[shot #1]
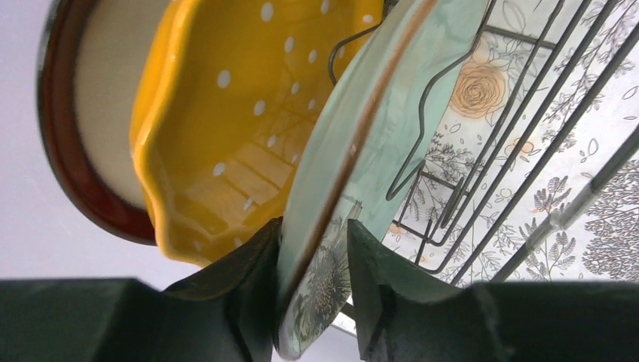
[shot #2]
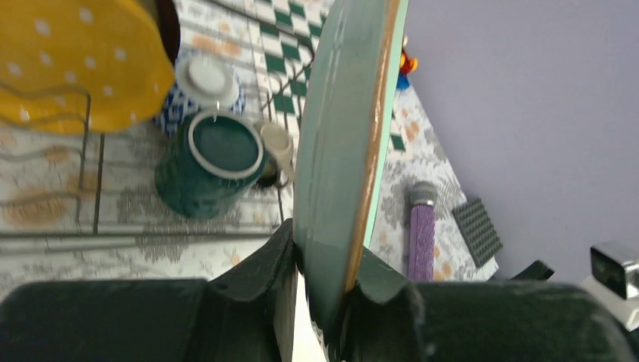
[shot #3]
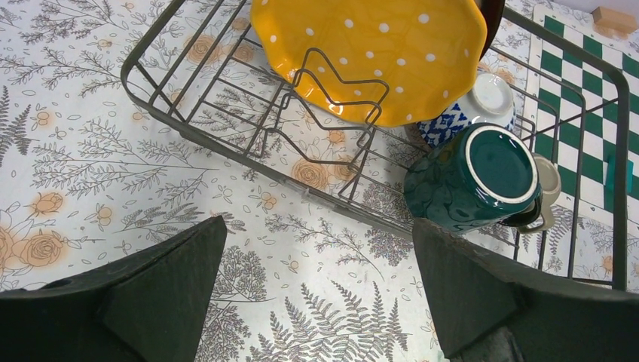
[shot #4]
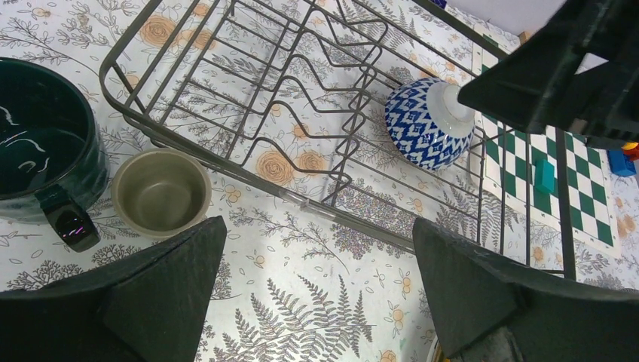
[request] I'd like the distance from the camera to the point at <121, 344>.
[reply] ~73 millimeters.
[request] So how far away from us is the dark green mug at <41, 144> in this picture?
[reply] ~252 millimeters.
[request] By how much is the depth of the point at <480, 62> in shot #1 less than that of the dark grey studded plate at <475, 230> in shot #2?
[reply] 487 millimeters.
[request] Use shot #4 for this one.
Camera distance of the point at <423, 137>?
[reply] ~354 millimeters.
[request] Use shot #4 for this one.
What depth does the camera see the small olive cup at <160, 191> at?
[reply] ~276 millimeters.
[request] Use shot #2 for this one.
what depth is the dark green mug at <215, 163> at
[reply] ~277 millimeters.
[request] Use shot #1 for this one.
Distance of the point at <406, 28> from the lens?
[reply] ~103 millimeters.
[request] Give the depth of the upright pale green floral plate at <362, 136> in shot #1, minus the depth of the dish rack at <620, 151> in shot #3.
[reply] -185 millimeters.
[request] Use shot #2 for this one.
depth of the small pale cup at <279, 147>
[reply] ~368 millimeters.
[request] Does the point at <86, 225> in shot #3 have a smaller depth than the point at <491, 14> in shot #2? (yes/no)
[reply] Yes.
